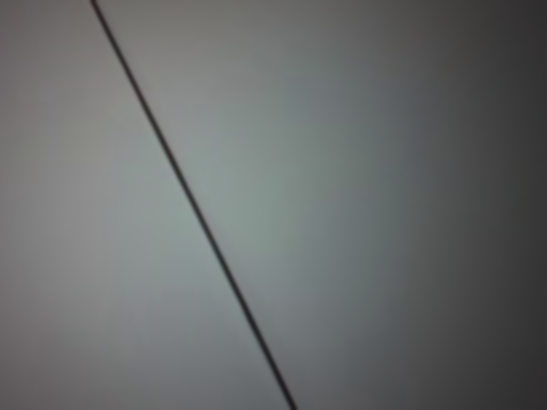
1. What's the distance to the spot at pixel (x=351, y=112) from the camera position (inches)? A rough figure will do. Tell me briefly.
Depth: 13 in.
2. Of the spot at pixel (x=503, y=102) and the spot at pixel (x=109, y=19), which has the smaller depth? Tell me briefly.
The spot at pixel (x=503, y=102) is nearer.
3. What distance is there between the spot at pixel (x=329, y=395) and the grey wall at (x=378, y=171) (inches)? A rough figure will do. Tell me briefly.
I get 5 in.
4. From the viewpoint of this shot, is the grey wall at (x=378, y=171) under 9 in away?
Nope
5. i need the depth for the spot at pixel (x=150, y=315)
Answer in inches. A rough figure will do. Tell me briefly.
Around 13 in.
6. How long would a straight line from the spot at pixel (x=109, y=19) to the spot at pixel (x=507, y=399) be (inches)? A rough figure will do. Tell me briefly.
The distance is about 13 in.
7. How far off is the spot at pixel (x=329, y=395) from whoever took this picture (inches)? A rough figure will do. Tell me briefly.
The camera is 12 in from the spot at pixel (x=329, y=395).
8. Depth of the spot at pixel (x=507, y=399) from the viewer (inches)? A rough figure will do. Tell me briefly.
It's about 11 in away.
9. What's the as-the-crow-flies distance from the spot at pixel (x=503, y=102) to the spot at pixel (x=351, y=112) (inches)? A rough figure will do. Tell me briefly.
Roughly 3 in in a straight line.
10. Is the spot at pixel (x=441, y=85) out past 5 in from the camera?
Yep
